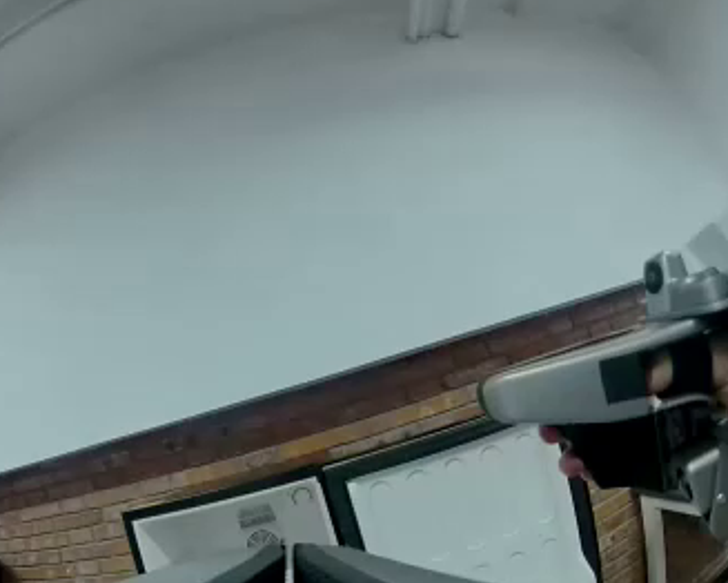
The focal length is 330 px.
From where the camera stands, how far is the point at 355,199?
3.580ft

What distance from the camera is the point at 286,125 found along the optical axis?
1205 millimetres

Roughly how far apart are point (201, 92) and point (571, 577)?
1.865m

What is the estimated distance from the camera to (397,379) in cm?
99.8

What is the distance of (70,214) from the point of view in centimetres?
100.3

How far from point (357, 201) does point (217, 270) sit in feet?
1.572

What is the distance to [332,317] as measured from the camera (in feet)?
3.041

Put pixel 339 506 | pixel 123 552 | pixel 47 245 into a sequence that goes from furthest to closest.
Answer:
pixel 47 245 > pixel 123 552 > pixel 339 506

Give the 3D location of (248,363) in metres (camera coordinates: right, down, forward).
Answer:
(-0.307, 0.187, 0.848)

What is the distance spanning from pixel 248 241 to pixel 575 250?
1.056m

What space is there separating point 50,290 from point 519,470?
4.667 ft

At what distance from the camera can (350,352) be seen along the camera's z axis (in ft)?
2.926

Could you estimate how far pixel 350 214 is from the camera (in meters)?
1.066

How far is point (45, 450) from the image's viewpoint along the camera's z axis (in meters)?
0.660

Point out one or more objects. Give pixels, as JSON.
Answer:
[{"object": "fridge", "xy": [237, 530]}]

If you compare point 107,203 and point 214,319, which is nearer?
point 214,319

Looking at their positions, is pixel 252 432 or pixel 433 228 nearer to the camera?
pixel 252 432

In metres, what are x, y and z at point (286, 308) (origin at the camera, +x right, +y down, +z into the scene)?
(-0.214, 0.042, 0.923)
